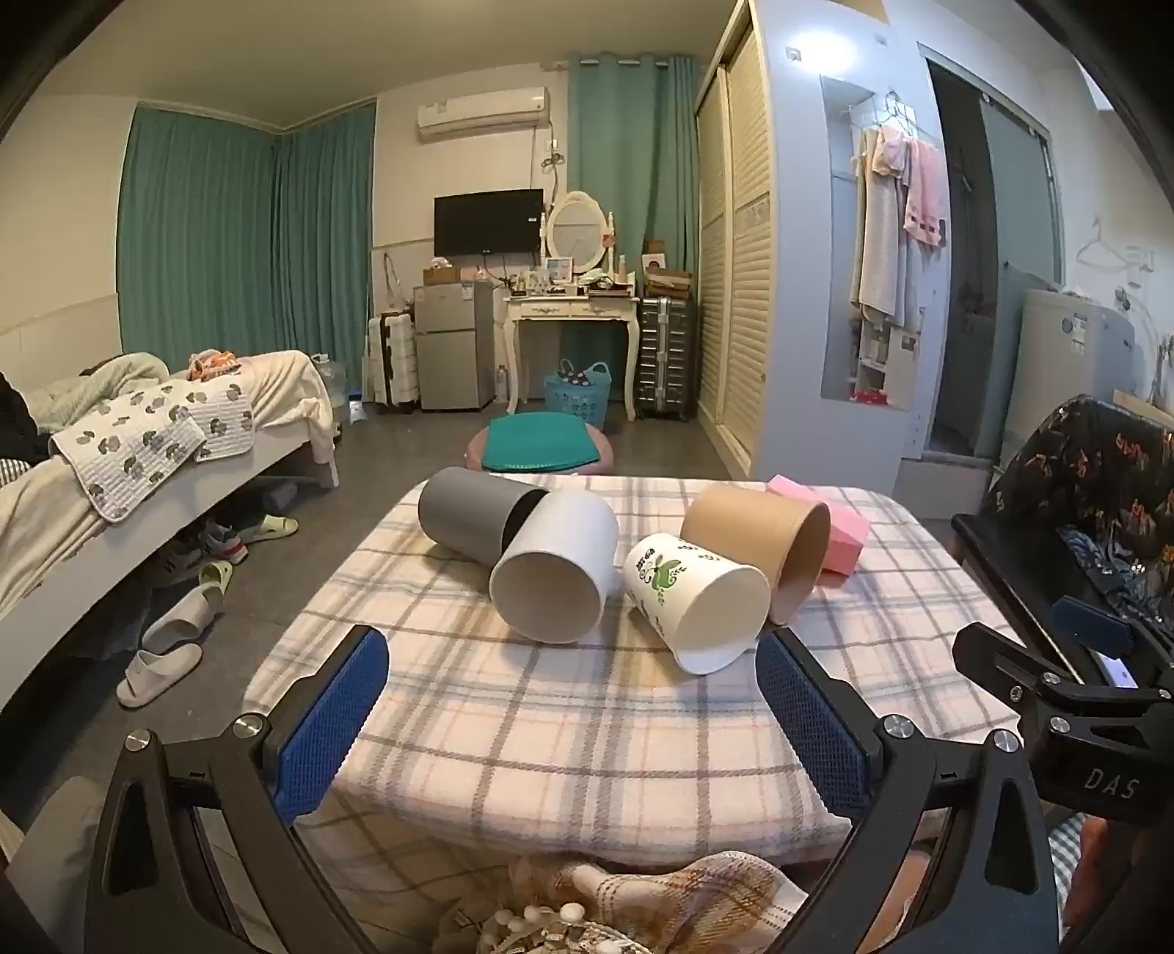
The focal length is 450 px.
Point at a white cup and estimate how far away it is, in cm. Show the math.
Position in the image: (706, 604)
Opposite edges: (652, 624), (740, 563)
Size in the image = √((740 − 652)² + (624 − 563)²) = 107 px
True size ≈ 6.0 cm
Distance from the camera = focal length × true size ÷ size in the image = 450 × 6.0 ÷ 107 = 25.2 cm
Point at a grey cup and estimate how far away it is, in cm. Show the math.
Position in the image: (470, 511)
Opposite edges: (457, 551), (492, 474)
Size in the image = √((492 − 457)² + (551 − 474)²) = 85 px
True size ≈ 6.5 cm
Distance from the camera = focal length × true size ÷ size in the image = 450 × 6.5 ÷ 85 = 34.4 cm
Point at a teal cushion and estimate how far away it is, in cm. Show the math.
Position in the image: (536, 442)
Opposite edges: (486, 442), (592, 442)
Size in the image = 592 − 486 = 106 px
True size ≈ 18.0 cm
Distance from the camera = focal length × true size ÷ size in the image = 450 × 18.0 ÷ 106 = 76.4 cm
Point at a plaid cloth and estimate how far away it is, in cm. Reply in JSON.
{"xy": [499, 743], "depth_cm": 20.9}
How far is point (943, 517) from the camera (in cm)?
141.6
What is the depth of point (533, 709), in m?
0.231
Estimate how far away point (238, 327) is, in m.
2.478
